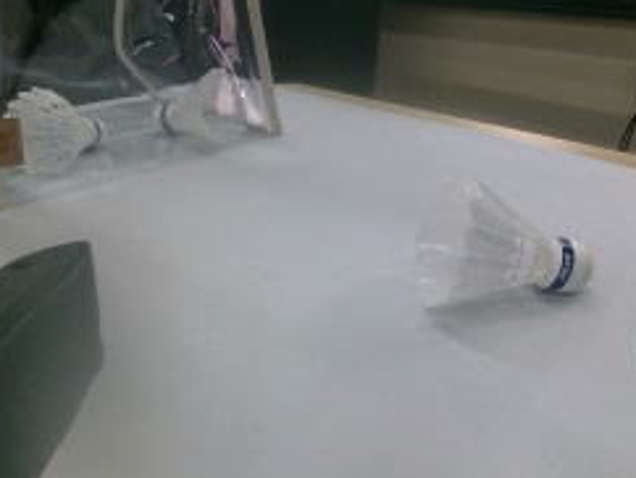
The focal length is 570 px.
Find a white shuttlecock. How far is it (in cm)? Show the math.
Location: (64, 132)
Edge pixels: (18, 94), (72, 158)
Size in the image = sqrt((72 - 18)**2 + (158 - 94)**2) = 84 px
Actual size ~ 5.6 cm
Depth = focal length * actual size / size in the image = 570 * 5.6 / 84 = 38.0 cm
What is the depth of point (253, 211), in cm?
36.4
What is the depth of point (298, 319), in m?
0.257
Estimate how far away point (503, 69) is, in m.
1.440
